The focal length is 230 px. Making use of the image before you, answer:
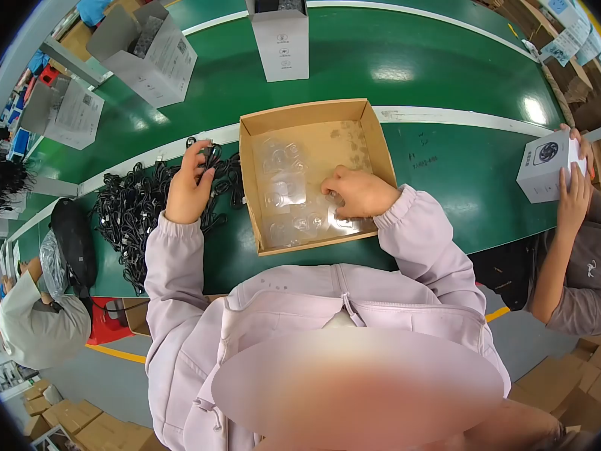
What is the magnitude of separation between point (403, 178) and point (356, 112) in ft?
0.532

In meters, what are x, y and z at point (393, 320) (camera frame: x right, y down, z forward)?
(0.083, 0.085, 0.182)

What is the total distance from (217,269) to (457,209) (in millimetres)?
509

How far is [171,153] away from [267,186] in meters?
0.243

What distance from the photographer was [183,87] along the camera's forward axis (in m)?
0.433

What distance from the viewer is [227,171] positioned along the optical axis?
0.415 meters

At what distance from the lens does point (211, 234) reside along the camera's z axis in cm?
42.5

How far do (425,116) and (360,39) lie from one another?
0.273 metres

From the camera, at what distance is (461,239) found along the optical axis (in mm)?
397

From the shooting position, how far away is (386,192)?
0.994ft

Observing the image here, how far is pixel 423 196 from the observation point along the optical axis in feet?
1.002

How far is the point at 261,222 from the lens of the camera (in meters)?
0.419

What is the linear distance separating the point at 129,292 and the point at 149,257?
9.65 inches

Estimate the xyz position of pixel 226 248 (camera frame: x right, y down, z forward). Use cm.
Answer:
(-14.3, 4.4, 43.1)

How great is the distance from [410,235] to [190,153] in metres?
0.323

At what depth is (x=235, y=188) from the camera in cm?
41.7

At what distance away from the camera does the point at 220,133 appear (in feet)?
1.410

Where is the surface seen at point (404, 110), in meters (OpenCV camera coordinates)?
(0.220, -0.250, 0.418)
